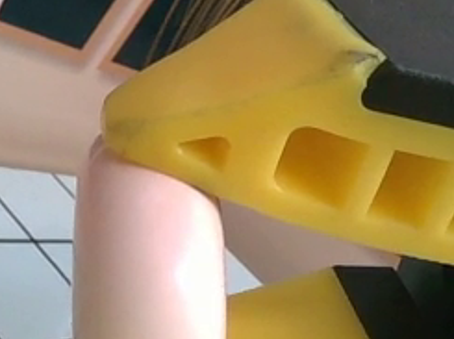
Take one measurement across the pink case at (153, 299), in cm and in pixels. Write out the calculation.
Physical span ≈ 2.0 cm
Edges: (73, 299), (225, 299)
Apparent span = 225 - 73 = 152 px
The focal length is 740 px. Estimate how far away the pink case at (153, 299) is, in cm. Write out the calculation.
Distance from the camera = focal length * physical span / apparent span = 740 * 2.0 / 152 = 9.7 cm
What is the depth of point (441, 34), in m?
0.102
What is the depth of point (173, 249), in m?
0.093
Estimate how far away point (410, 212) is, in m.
0.097
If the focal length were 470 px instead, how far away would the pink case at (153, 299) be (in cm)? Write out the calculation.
Distance from the camera = focal length * physical span / apparent span = 470 * 2.0 / 152 = 6.2 cm
